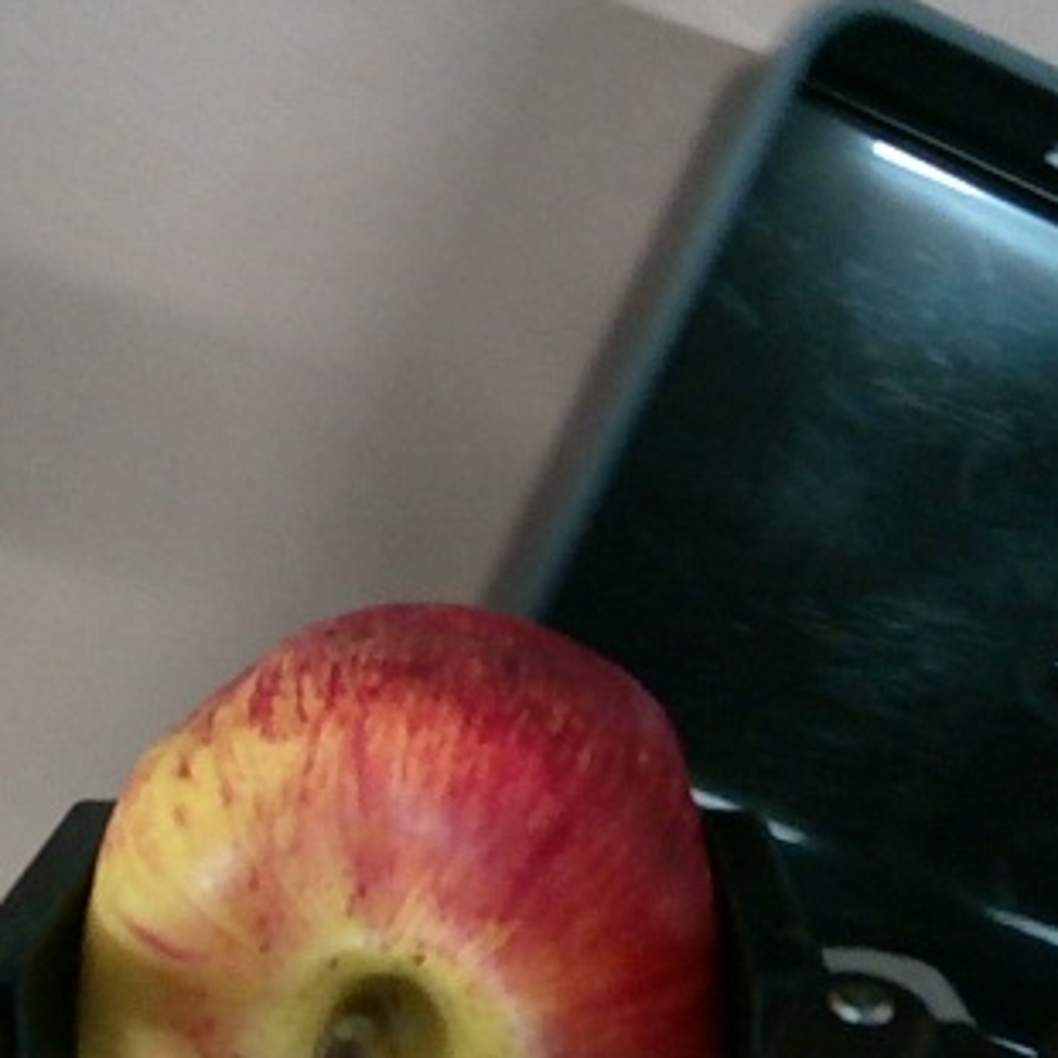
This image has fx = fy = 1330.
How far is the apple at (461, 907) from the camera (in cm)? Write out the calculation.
Actual size ≈ 6.4 cm
Endpoints: (90, 907), (715, 907)
Size in the image = 715 − 90 = 625 px
Depth = focal length × actual size / size in the image = 1330 × 6.4 / 625 = 13.6 cm
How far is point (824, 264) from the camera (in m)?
0.324
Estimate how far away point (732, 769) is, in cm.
36.0
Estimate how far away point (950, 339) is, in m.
0.328
